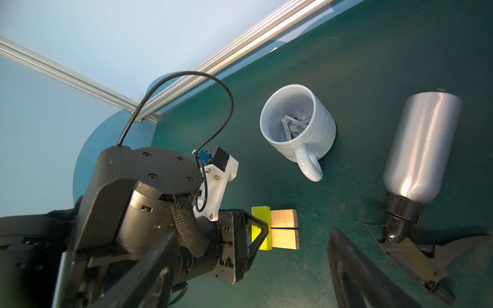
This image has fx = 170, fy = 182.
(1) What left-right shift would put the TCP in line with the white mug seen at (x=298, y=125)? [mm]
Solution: right by 96
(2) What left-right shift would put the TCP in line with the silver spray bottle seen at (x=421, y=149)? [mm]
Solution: right by 185
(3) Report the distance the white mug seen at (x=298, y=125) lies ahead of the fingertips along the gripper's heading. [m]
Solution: 0.231
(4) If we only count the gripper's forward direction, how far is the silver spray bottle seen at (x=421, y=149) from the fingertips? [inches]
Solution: 3.8
